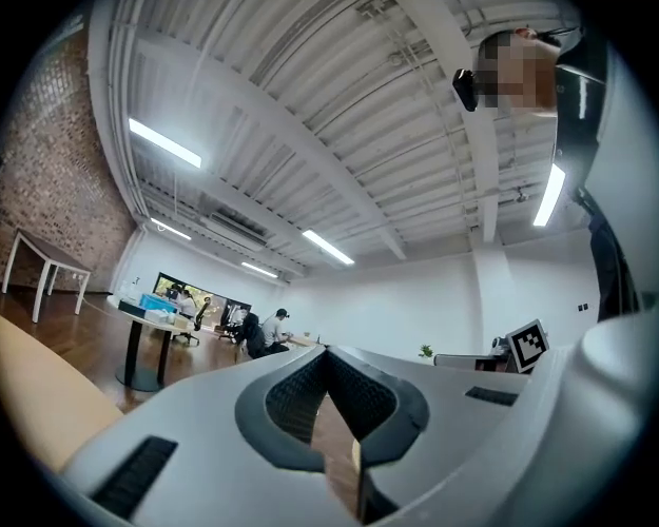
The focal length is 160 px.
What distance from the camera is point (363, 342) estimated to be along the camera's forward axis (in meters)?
3.188

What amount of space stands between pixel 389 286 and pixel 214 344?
459.1 cm

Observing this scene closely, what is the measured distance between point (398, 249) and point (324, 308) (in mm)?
2536

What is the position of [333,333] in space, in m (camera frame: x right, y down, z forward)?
(0.104, 1.752, 3.795)

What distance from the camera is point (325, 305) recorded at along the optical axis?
4328mm

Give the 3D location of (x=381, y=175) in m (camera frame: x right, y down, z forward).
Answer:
(0.664, -1.138, 1.858)

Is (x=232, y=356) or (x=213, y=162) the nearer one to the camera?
(x=213, y=162)

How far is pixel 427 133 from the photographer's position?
1.223 metres

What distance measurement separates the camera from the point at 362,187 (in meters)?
2.082

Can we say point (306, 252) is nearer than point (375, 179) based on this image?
No

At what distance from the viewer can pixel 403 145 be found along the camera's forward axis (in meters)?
1.431

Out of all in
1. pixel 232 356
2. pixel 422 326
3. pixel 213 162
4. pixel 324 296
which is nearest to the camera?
pixel 213 162

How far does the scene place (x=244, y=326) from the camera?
229.0 centimetres

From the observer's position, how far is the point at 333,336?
375.4 centimetres

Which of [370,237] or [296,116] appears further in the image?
[370,237]

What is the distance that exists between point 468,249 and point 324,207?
8.867 feet

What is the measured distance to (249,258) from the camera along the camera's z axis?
16.153 ft

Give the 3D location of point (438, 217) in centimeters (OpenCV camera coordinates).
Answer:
(180.3, -76.6, 230.7)

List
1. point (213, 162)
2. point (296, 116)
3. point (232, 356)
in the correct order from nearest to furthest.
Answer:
point (296, 116) → point (213, 162) → point (232, 356)

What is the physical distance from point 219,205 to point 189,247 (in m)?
2.041

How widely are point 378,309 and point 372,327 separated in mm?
397

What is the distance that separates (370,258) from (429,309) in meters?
1.763

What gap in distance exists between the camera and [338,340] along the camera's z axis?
3600 mm
